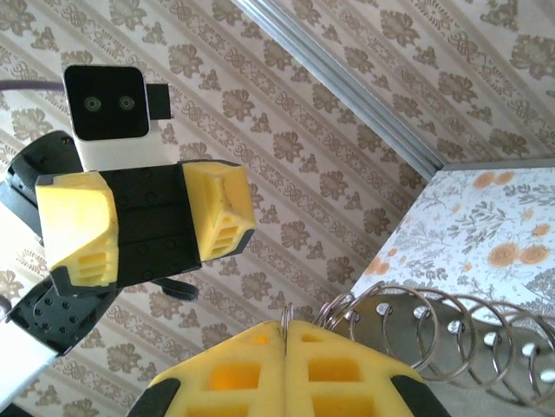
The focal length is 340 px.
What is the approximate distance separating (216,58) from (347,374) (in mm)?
720

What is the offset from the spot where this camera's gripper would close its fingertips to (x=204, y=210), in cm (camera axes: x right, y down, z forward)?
(-4.0, -3.4, 8.0)

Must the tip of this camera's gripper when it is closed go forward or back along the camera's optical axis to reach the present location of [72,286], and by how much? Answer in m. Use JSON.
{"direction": "forward", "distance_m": 0.055}

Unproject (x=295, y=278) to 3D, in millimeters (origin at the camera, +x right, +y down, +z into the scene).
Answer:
(34, 158, 765)

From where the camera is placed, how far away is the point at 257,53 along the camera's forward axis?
705 mm

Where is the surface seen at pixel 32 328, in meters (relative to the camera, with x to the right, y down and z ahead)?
(-0.193, 0.094, 0.260)

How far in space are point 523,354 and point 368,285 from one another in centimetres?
33.7

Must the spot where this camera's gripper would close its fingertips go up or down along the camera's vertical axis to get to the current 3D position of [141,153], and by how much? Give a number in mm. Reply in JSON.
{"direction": "up", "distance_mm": 69}

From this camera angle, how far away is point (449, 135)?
26.39 inches

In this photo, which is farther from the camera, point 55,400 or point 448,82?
point 55,400

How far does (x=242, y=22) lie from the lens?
2.274 ft

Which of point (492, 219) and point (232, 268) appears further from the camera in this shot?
point (232, 268)

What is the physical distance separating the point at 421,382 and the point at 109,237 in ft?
0.371

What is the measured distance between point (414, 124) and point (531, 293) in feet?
1.398

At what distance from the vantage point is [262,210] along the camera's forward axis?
0.736 metres

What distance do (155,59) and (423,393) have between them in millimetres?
743

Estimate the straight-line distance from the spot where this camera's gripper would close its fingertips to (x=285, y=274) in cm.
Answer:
67.6

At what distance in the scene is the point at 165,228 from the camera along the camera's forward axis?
0.205 m

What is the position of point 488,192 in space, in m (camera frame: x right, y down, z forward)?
(0.352, -0.027, 0.566)

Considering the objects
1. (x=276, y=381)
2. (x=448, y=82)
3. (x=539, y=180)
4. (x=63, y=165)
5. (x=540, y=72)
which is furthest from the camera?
(x=448, y=82)

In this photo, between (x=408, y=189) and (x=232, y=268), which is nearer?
(x=232, y=268)

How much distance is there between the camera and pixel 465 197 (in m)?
0.608

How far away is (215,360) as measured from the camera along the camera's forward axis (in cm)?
7.0

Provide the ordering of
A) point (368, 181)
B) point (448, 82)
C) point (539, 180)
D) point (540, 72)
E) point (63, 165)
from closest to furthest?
point (63, 165) < point (540, 72) < point (539, 180) < point (448, 82) < point (368, 181)

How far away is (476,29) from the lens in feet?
1.410

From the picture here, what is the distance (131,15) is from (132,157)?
596 mm

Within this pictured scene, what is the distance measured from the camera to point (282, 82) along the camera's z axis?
0.721 metres
